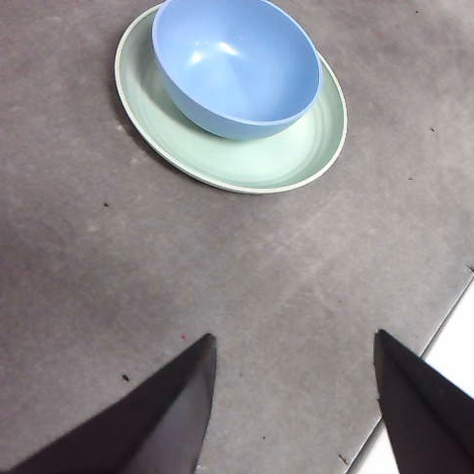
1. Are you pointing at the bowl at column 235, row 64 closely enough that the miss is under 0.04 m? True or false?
False
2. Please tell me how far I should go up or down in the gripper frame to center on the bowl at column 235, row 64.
0.075 m up
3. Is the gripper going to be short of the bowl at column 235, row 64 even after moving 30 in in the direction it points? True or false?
False
